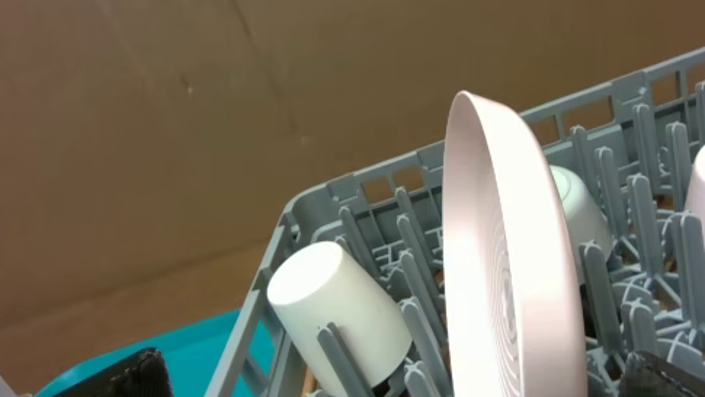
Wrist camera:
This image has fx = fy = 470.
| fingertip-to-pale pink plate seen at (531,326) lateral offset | Right by 34 millimetres |
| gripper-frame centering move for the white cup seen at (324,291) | Left by 42 millimetres, down by 95 millimetres |
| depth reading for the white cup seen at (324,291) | 282 millimetres |
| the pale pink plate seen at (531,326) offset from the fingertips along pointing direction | 21 millimetres |
